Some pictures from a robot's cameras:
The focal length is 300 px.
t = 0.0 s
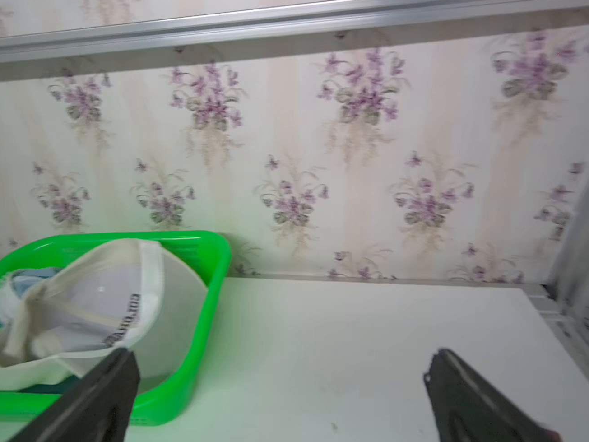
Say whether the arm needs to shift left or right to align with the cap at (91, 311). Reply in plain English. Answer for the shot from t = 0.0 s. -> left
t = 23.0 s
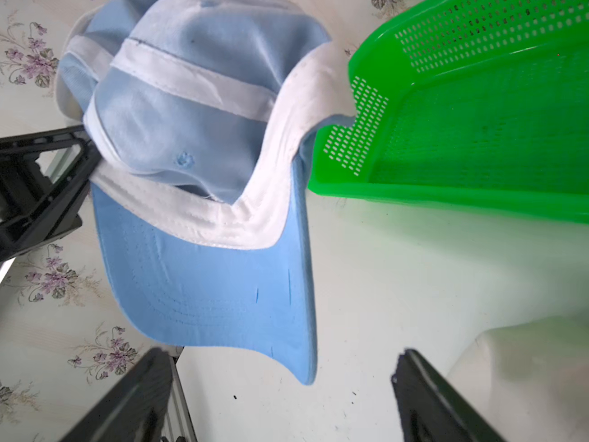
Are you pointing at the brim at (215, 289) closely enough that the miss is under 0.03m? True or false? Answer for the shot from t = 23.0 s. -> false
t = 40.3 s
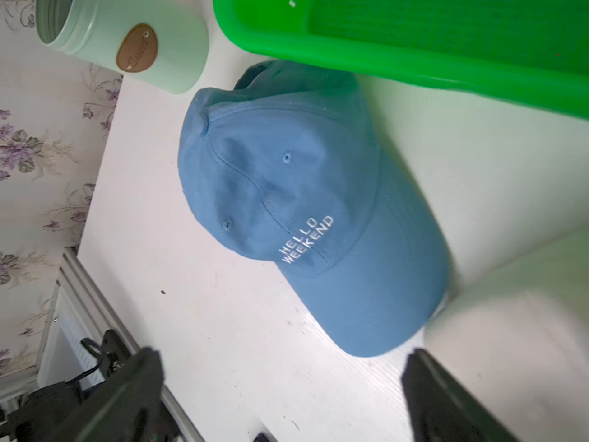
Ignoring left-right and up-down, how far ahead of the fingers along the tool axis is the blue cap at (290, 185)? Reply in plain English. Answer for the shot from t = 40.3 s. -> Estimated 0.132m.
